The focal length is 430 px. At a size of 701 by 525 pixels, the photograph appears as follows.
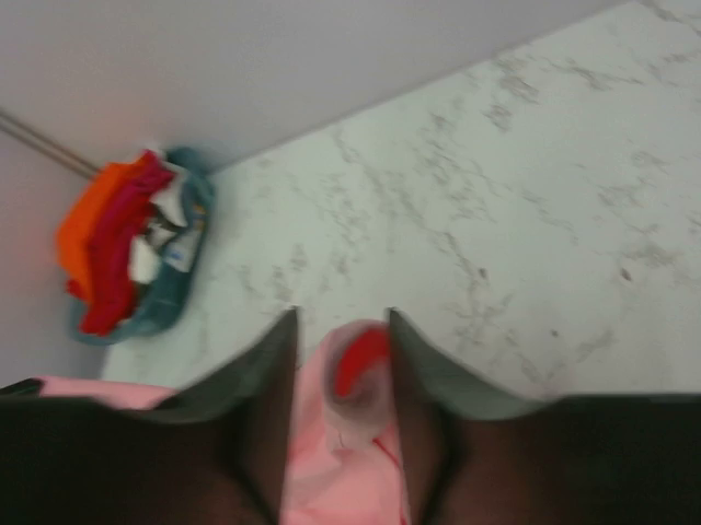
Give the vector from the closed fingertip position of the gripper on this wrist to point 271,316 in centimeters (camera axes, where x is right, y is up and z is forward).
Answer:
(-10.6, -5.3, 44.8)

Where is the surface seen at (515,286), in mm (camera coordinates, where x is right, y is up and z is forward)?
(167, -22, 427)

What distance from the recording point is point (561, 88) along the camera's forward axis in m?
0.493

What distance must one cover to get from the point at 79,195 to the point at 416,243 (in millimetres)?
709

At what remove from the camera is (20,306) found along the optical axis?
727 mm

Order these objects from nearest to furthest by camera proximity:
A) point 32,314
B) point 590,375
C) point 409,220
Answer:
point 590,375
point 409,220
point 32,314

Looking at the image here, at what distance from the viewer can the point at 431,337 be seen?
0.453 m

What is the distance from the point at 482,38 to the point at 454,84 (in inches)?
2.56

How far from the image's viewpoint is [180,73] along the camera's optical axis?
64.1 cm

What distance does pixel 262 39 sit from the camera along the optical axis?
22.84 inches

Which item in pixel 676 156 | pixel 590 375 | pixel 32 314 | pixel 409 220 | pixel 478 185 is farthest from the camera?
pixel 32 314

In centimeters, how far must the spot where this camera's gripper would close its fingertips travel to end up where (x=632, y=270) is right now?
34.0

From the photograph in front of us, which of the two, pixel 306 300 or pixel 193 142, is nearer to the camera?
pixel 306 300

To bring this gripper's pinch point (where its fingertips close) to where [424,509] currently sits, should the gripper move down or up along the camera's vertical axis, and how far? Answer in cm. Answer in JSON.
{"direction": "down", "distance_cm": 2.7}

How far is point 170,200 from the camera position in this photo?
0.657m

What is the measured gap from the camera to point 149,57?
619mm

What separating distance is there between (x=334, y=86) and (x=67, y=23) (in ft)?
1.229

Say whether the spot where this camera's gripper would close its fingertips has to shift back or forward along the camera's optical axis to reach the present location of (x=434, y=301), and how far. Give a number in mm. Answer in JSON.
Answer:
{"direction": "forward", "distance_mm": 320}

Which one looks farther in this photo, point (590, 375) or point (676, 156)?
point (676, 156)

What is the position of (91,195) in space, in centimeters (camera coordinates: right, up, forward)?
(-43.9, 11.7, 72.4)

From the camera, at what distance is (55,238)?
79.1 centimetres

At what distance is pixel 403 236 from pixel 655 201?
0.257m

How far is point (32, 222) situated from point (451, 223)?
29.27 inches

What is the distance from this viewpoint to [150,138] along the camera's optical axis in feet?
2.556

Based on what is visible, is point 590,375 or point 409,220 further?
point 409,220

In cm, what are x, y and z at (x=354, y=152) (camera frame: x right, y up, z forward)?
(0.9, 16.8, 64.4)

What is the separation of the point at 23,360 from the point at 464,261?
0.741m
